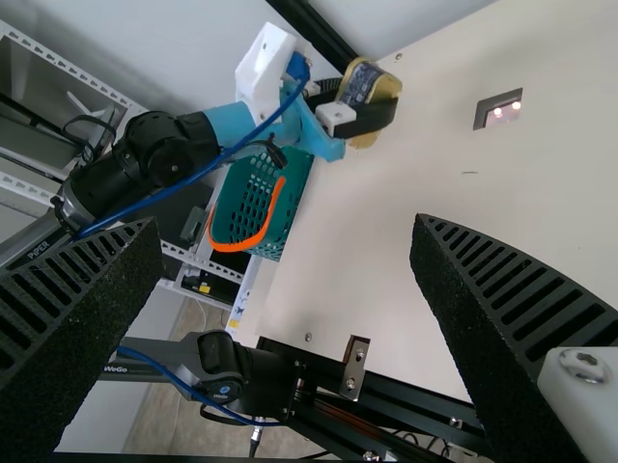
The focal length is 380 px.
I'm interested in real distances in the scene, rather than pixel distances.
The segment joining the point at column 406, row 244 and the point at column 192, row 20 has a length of 0.79 m.
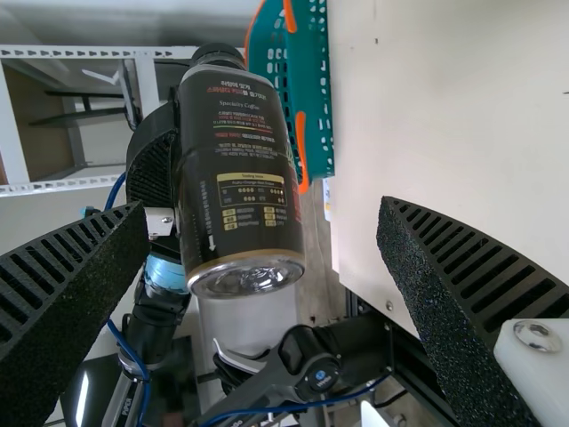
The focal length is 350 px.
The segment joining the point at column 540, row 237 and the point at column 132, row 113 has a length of 1.11 m.
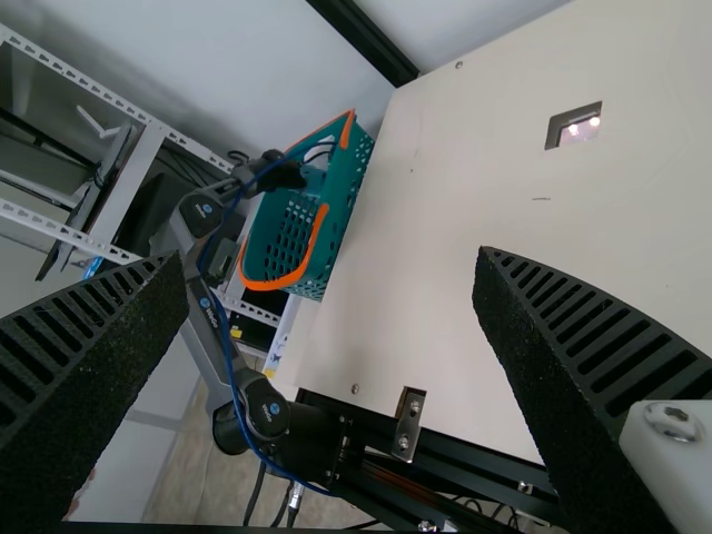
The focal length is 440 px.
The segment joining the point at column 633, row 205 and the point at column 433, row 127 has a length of 0.38 m.
